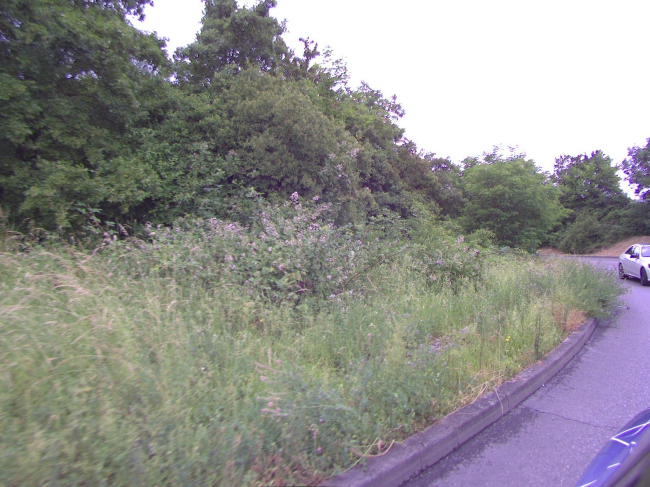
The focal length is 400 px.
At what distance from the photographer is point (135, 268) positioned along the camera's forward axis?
5965mm

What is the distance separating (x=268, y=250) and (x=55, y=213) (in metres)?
3.90

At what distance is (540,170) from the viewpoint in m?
21.6

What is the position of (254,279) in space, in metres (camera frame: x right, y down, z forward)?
(-0.87, 0.42, 4.92)

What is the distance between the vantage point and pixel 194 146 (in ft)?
29.5

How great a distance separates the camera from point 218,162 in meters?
8.78

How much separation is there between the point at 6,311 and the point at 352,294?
16.7ft

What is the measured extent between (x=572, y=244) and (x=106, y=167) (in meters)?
43.1

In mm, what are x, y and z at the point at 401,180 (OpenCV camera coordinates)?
(3253, -2614, 17538)

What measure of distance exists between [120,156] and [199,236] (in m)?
2.84

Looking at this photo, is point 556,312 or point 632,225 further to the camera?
point 632,225

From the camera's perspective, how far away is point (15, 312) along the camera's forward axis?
3.94 metres

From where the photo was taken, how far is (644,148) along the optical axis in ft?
123

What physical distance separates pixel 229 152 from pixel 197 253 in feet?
11.0

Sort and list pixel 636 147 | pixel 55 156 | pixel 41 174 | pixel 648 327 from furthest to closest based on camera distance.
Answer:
pixel 636 147
pixel 55 156
pixel 648 327
pixel 41 174

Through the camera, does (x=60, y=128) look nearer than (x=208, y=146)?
Yes

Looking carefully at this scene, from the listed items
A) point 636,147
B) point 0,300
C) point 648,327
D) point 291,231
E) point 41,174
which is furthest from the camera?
point 636,147

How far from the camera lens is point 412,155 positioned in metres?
19.6

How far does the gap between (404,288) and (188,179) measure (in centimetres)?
509

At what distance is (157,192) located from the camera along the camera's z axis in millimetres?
8265

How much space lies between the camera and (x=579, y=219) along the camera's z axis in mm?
40139

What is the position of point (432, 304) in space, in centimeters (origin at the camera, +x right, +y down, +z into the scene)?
(199, 110, 766)

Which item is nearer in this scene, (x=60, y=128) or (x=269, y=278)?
(x=269, y=278)
